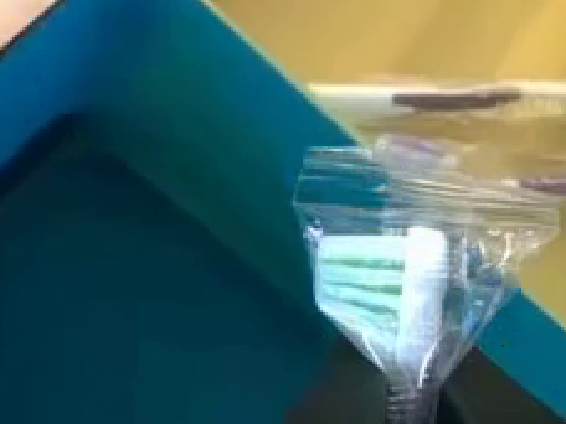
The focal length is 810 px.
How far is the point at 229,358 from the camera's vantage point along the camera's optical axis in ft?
0.732

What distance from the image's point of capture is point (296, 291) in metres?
0.234

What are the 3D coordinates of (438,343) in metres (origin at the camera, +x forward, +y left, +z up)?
(0.093, -0.018, -0.016)

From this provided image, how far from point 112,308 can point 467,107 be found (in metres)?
0.137

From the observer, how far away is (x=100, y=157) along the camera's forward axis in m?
0.226

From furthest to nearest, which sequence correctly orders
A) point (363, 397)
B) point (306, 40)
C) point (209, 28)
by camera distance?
point (306, 40) → point (209, 28) → point (363, 397)

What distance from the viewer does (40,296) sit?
20.8 cm

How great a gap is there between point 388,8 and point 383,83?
1.26 inches

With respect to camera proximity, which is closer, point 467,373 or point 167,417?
point 467,373

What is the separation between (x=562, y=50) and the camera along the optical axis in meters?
0.320

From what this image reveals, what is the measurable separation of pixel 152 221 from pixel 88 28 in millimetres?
61

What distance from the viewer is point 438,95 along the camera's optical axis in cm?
26.6

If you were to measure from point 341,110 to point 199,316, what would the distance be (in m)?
0.078

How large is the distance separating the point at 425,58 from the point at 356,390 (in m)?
0.219

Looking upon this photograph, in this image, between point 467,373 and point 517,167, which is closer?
point 467,373

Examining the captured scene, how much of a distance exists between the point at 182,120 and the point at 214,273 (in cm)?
4.6

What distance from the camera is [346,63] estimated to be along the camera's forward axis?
0.271 m

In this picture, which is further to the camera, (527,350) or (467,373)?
(527,350)

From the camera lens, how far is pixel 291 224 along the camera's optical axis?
0.712 feet

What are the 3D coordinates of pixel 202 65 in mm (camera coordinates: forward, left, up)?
(193, 19, 34)

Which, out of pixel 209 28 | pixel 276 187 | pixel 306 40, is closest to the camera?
pixel 209 28

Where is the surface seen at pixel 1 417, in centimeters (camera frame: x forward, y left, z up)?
(19.6, 6.8, -5.0)

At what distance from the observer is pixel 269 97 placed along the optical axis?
19.0 centimetres
